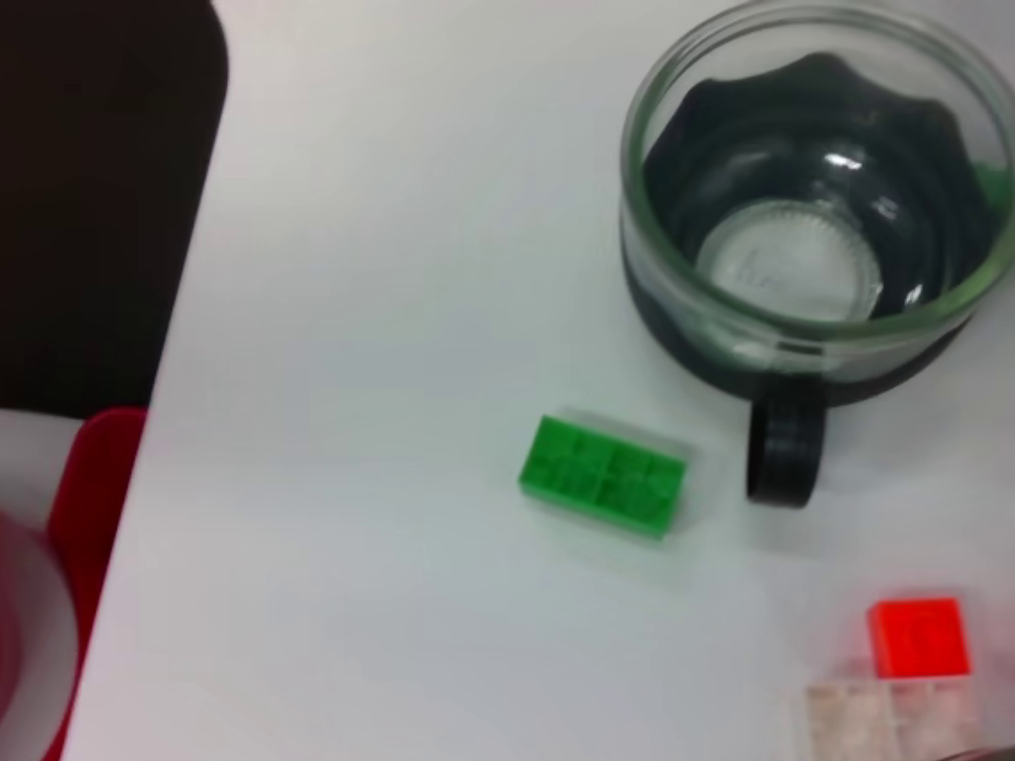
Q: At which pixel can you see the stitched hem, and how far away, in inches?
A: not in this picture
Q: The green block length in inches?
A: approx. 1.3 in
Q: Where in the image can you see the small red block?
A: <918, 635>
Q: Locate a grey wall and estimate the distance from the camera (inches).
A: not in the image
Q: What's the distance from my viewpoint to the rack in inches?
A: no rack visible
